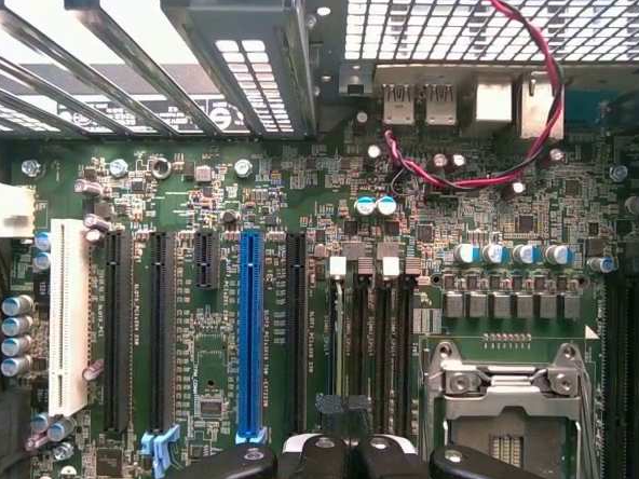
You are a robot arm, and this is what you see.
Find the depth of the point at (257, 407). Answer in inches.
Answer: 7.4 inches
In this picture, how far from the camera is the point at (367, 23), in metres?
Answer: 0.133 metres
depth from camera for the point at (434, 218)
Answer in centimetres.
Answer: 19.4 centimetres
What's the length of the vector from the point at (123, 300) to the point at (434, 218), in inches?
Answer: 5.7 inches
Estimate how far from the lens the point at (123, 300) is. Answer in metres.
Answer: 0.191 metres
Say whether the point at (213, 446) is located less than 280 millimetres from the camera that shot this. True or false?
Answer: True
